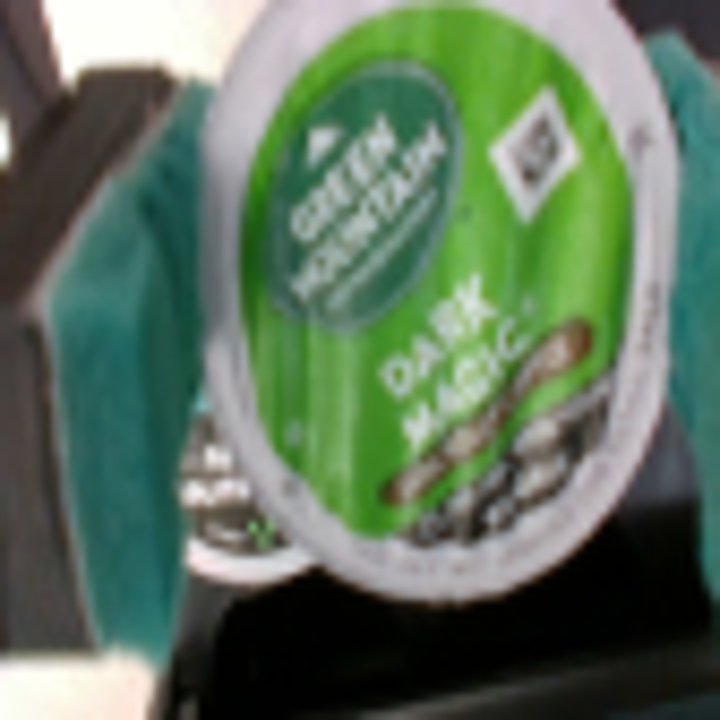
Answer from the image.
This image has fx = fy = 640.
Camera distance of the point at (372, 124)?
A: 0.03 metres B: 0.06 metres C: 0.09 metres D: 0.02 metres
C
please estimate depth for the point at (407, 252)
A: 0.31 metres B: 0.18 metres C: 0.10 metres
C
The point at (407, 252) is how far from the point at (372, 124)?
A: 0.02 metres B: 0.04 metres
A
